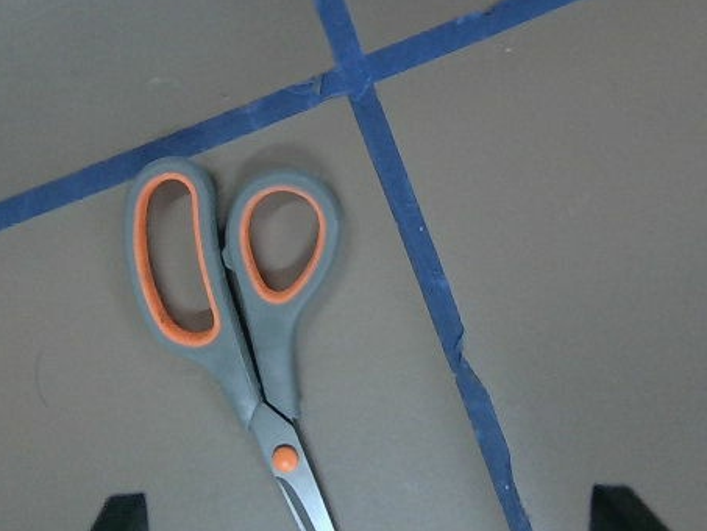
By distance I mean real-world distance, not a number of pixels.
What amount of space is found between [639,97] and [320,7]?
11.5 centimetres

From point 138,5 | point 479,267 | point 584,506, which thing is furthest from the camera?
point 584,506

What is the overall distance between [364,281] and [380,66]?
7.7 cm

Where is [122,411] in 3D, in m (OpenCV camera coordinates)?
(-0.089, 0.057, 0.278)

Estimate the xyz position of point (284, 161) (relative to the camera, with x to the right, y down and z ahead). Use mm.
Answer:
(-25, -37, 258)

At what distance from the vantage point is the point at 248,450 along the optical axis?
0.28 metres

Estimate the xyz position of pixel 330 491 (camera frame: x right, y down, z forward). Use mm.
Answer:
(-9, 88, 287)

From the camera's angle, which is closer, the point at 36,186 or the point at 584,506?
the point at 36,186

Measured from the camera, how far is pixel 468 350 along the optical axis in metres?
0.28

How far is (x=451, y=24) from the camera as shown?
0.25 meters

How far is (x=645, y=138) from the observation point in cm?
26.0

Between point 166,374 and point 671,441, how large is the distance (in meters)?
0.19

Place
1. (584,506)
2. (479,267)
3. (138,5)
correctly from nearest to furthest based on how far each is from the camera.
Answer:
(138,5), (479,267), (584,506)

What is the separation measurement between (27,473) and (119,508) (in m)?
0.17

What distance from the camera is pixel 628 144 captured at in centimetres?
26.0

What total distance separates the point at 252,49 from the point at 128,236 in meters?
0.08

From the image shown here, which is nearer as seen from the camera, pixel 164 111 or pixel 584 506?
pixel 164 111

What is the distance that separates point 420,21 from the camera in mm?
249

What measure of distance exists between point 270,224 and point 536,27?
115 mm

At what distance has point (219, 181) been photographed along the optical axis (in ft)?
0.85

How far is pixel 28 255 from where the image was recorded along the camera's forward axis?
263mm

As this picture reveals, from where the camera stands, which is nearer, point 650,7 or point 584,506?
point 650,7

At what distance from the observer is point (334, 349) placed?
10.81 inches
